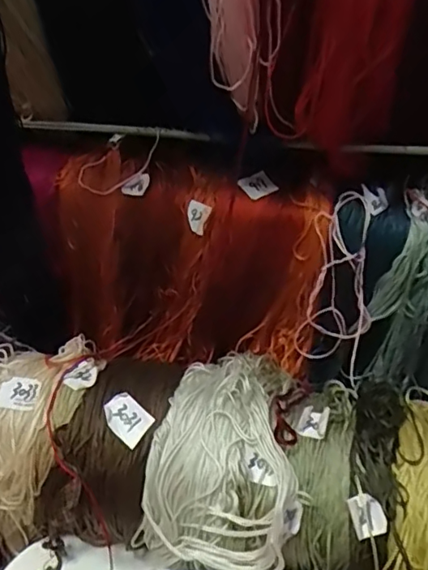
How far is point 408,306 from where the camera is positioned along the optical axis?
404 millimetres

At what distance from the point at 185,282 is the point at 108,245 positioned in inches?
2.74

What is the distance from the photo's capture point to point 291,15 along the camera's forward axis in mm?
294

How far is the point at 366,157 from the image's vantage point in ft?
1.282

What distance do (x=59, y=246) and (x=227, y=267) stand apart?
150mm

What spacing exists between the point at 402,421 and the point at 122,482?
0.155 m

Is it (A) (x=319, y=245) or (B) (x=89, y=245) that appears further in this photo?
(B) (x=89, y=245)

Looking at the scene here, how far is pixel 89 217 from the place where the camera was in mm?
429

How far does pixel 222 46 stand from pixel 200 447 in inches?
9.04

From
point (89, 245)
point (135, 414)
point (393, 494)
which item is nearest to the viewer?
point (393, 494)

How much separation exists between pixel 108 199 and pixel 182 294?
3.71 inches

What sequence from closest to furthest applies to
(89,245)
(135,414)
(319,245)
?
1. (135,414)
2. (319,245)
3. (89,245)

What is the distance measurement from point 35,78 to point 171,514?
31.4 cm

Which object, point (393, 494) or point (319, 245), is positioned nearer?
point (393, 494)

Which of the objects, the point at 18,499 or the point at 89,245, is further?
the point at 89,245

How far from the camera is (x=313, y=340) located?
1.419ft

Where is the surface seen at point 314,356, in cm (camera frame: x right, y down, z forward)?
(7.9, 5.6, 43.6)

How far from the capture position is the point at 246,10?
31.0cm

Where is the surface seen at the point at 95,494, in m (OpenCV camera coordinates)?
(-0.065, 0.114, 0.302)

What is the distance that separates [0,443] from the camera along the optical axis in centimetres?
31.3

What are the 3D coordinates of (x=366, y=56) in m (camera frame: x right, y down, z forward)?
(0.086, -0.129, 0.308)

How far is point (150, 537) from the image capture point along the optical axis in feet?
1.002

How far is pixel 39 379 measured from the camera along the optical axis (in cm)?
32.9
